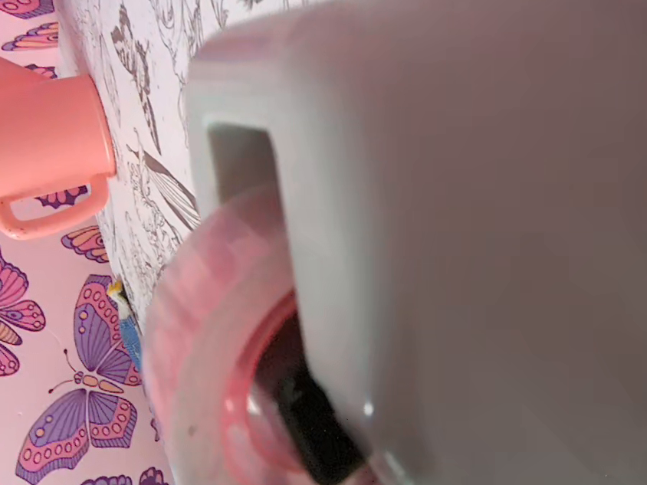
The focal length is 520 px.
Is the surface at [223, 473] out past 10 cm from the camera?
No
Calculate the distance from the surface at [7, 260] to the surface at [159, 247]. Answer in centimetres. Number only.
54
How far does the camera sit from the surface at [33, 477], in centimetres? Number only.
80
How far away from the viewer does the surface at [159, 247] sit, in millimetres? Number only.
400
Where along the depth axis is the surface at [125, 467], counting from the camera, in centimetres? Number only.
86
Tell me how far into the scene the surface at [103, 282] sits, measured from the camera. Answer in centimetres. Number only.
86
